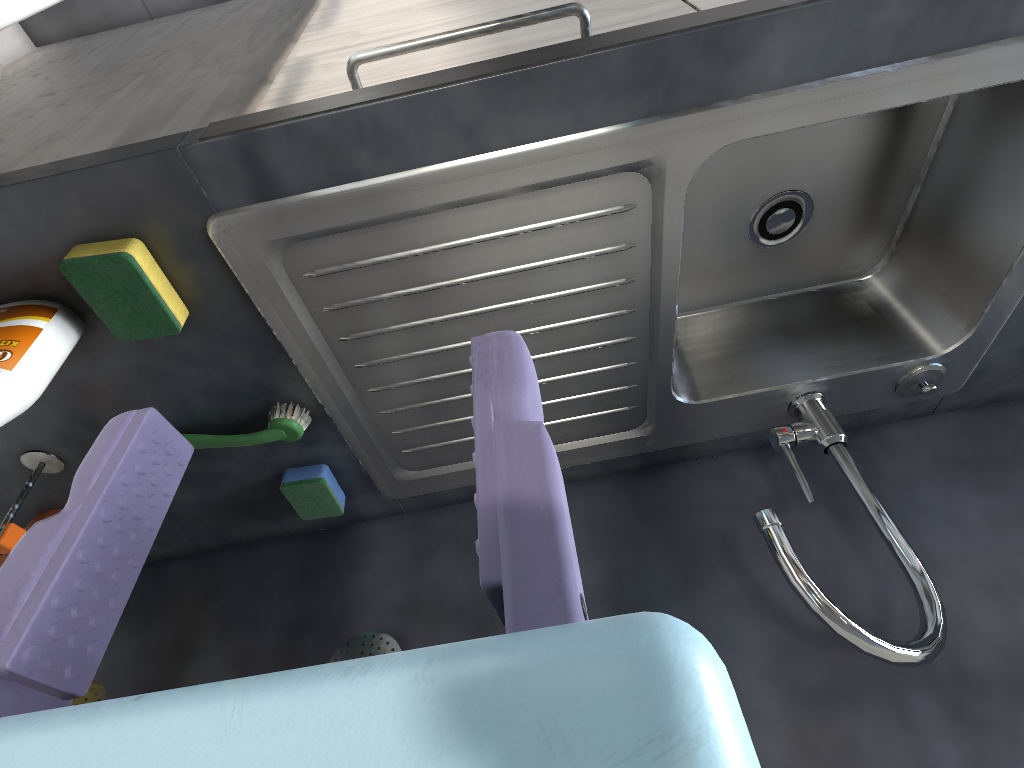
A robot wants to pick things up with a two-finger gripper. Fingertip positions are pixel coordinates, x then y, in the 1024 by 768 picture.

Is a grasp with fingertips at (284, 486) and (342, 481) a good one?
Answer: Yes

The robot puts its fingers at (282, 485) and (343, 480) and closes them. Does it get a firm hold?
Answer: Yes

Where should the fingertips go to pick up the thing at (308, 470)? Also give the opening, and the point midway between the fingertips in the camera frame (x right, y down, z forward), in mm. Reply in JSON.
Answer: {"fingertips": [[279, 479], [332, 467]], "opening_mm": 82, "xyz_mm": [-297, 129, 772]}

